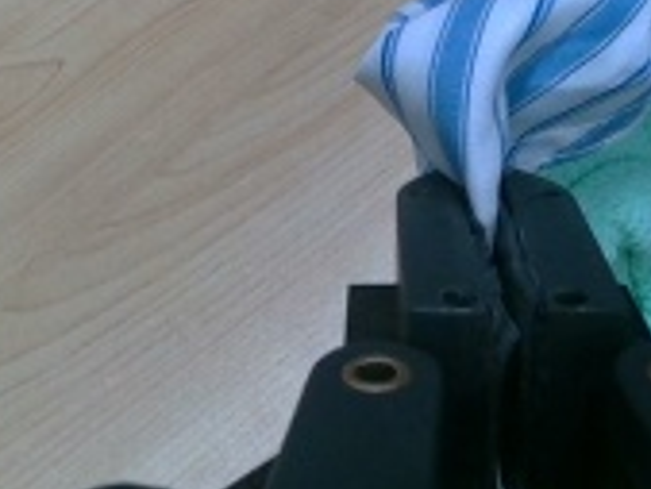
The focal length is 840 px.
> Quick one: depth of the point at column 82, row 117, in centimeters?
23.8 cm
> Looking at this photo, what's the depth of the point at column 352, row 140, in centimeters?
23.1 cm
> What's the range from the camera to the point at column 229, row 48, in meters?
0.242 m
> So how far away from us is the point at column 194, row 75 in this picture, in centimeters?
24.0 cm
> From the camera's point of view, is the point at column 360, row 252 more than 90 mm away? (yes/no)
yes
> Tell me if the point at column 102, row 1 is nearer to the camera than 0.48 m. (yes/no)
yes
